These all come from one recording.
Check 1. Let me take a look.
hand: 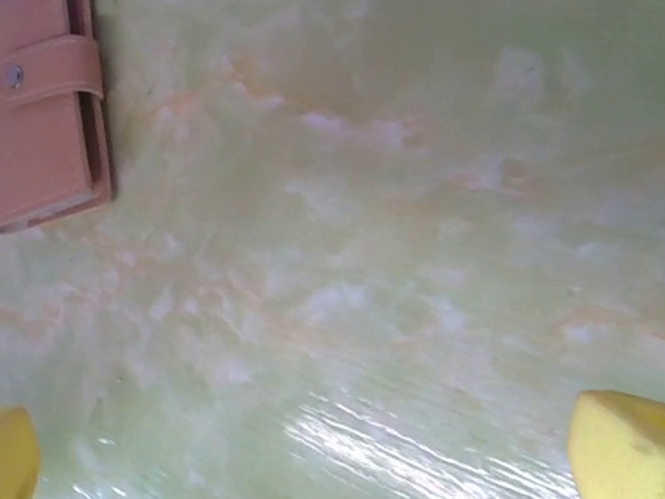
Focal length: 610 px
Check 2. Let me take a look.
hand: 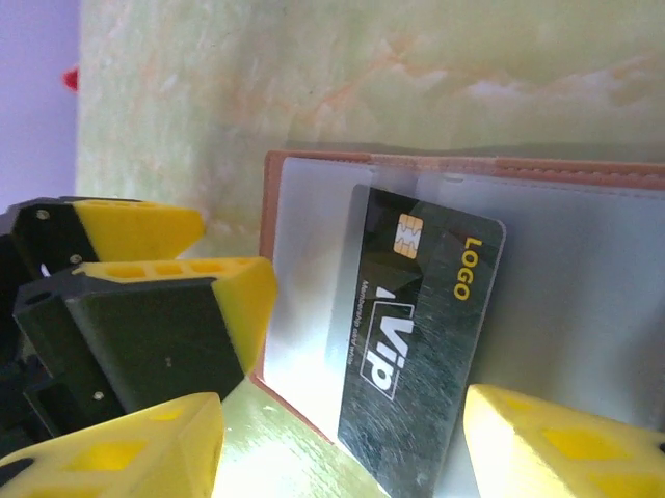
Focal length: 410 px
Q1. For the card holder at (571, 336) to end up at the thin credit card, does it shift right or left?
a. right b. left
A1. b

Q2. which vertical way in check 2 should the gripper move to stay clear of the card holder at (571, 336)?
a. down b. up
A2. a

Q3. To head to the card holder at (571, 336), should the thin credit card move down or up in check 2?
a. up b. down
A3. b

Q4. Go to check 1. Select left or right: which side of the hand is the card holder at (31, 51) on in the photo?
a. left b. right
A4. a

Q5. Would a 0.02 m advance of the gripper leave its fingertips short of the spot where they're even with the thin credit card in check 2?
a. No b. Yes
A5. b

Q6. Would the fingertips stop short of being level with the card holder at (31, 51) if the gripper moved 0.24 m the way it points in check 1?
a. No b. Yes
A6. a

